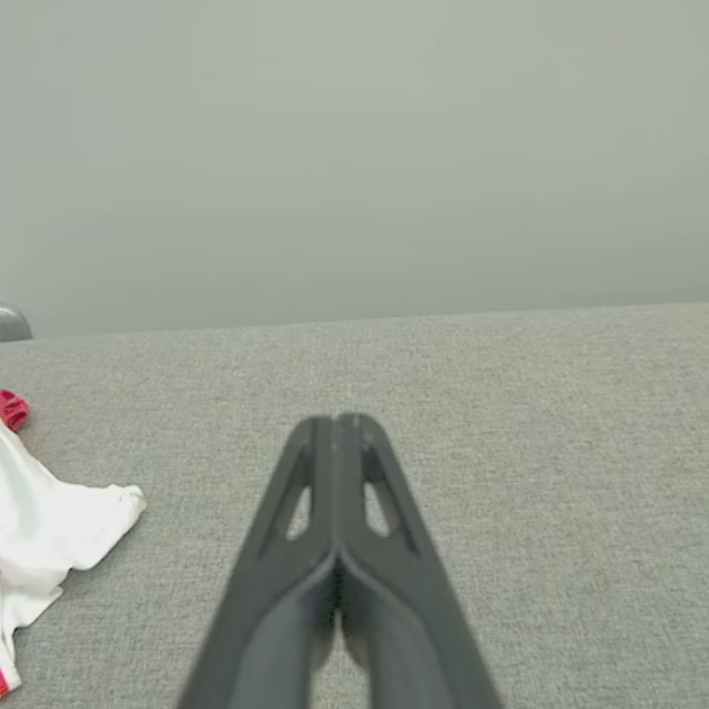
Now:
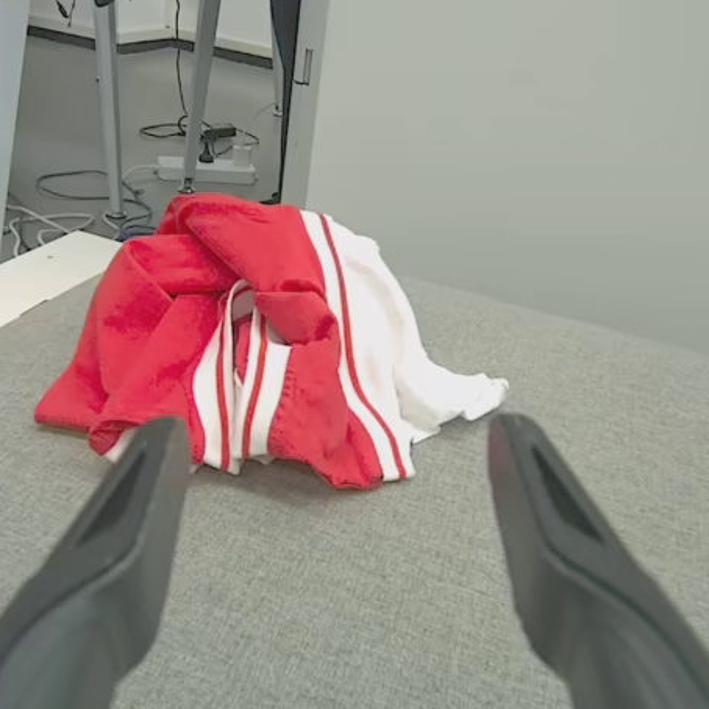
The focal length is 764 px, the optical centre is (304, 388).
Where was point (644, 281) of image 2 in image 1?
[347, 234]
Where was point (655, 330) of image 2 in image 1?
[376, 278]
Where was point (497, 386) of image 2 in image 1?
[126, 499]
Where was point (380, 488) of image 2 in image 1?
out of view
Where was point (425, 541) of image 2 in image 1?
out of view
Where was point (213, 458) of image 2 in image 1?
out of view
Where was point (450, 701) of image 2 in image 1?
out of view
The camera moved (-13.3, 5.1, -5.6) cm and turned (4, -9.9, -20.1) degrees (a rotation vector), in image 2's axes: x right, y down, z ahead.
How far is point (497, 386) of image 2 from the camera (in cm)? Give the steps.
In image 1: (126, 499)
Lens distortion: small
With the camera's turn undone = (126, 499) rotated by (-4, 9.9, 20.1) degrees = (222, 505)
Shift in x = 222 - 497 = -275 px
Pixels from centre = 222 - 304 = -82 px
Depth = (focal length * move right - pixels from centre * move ahead) / shift = (764 * (-13.3) - (-82) * (-5.6)) / (-275) = (-10161.2 - 459.2) / (-275) = -10620.4 / (-275) = 38.6 cm
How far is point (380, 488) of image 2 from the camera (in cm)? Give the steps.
In image 1: out of view, so can't triangulate
Depth by eye: about 32.5 cm
